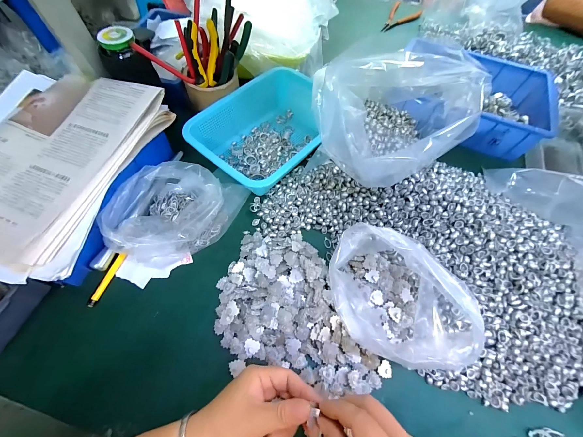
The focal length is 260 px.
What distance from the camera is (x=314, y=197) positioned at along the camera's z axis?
17.30 inches

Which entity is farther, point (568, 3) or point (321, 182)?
point (568, 3)

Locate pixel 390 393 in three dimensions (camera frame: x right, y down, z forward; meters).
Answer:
(0.122, 0.218, 0.317)

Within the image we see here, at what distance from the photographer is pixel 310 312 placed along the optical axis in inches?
12.76

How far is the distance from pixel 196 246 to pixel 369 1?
903 millimetres

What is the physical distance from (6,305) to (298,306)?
354 mm

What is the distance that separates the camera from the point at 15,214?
292 millimetres

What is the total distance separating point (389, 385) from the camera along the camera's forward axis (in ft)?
1.05

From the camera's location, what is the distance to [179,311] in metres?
0.36

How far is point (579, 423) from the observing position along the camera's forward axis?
305 mm

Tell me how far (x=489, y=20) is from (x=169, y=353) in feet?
3.56

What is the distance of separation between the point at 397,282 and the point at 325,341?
0.413 ft

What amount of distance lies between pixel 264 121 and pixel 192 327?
0.41 m

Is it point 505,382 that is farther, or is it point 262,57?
point 262,57

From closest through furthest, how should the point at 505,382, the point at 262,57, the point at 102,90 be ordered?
the point at 505,382 → the point at 102,90 → the point at 262,57

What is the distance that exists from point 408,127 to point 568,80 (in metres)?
0.48

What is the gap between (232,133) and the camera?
49.8 centimetres

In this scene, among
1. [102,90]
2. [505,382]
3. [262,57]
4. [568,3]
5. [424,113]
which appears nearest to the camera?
[505,382]

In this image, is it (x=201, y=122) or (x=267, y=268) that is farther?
(x=201, y=122)

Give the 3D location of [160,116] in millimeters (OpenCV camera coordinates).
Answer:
(-197, -152, 382)

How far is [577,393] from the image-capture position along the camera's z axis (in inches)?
12.40

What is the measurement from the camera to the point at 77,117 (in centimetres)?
35.6

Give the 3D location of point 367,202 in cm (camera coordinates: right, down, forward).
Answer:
(12.1, -2.6, 41.0)
